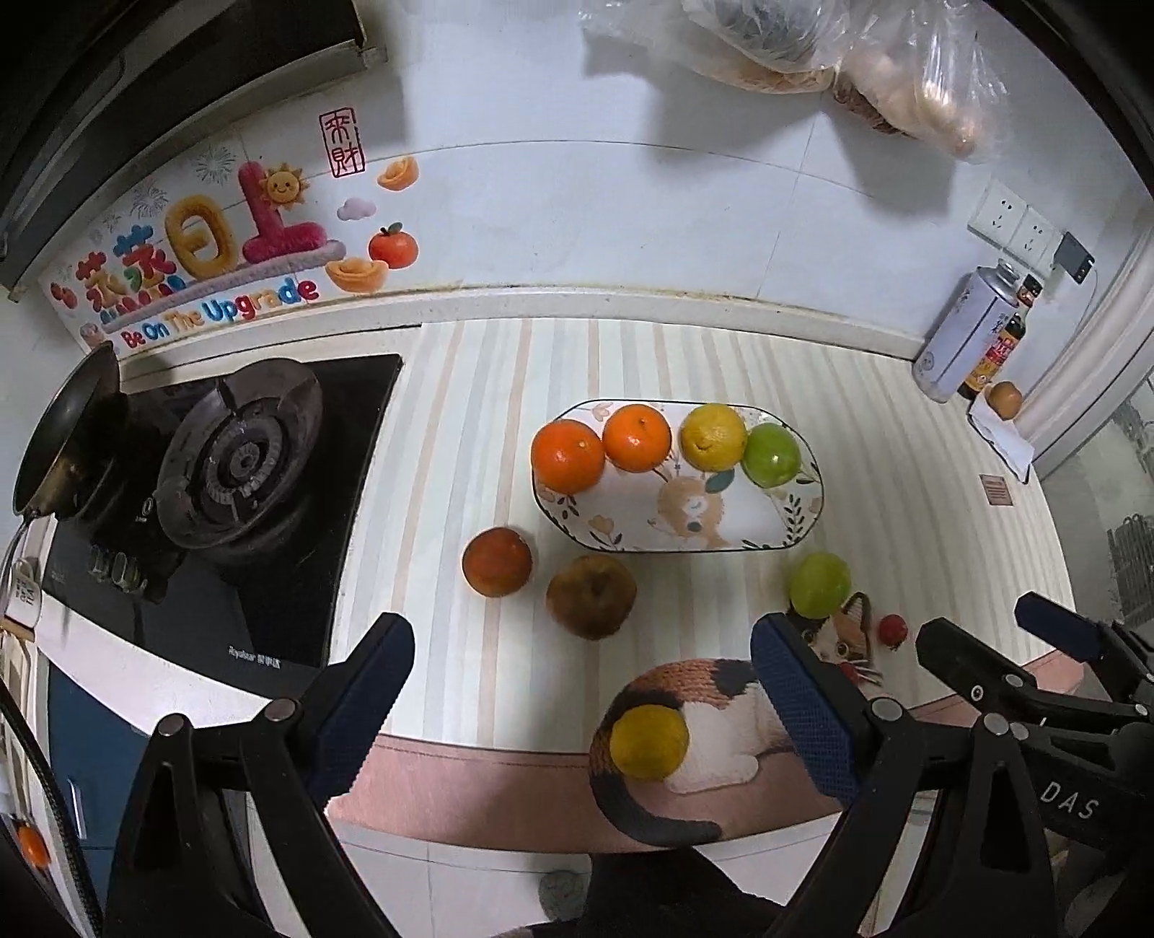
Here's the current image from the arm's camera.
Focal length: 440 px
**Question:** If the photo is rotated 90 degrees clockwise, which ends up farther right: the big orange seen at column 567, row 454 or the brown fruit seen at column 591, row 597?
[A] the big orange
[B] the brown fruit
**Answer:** [A] the big orange

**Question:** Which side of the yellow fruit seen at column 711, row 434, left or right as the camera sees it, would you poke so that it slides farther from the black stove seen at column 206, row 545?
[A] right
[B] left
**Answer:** [B] left

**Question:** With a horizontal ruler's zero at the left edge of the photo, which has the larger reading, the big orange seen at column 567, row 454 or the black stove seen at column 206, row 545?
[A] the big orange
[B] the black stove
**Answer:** [A] the big orange

